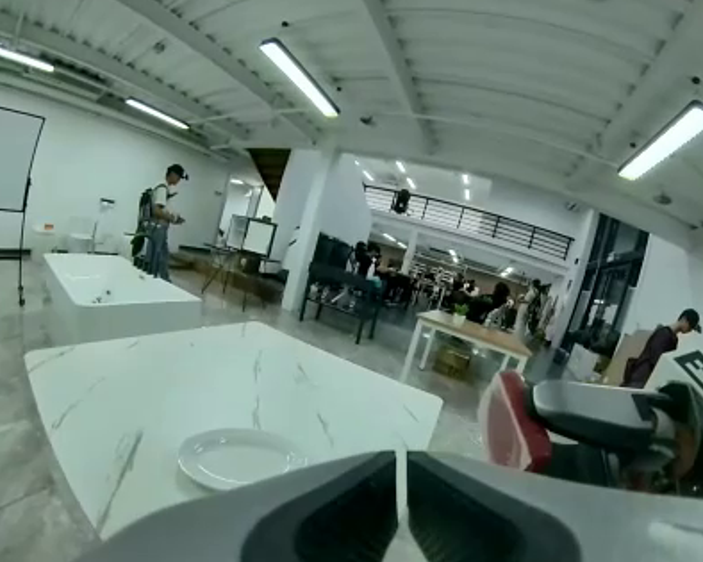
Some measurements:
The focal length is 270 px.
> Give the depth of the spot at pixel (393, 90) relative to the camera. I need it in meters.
2.721m.
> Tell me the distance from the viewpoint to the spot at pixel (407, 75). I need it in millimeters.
2298mm.
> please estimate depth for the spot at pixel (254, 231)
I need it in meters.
3.673m.
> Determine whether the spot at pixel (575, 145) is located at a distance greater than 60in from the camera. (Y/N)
Y.
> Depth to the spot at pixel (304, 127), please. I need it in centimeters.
407.1cm.
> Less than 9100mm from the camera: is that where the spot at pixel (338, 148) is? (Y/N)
Y.
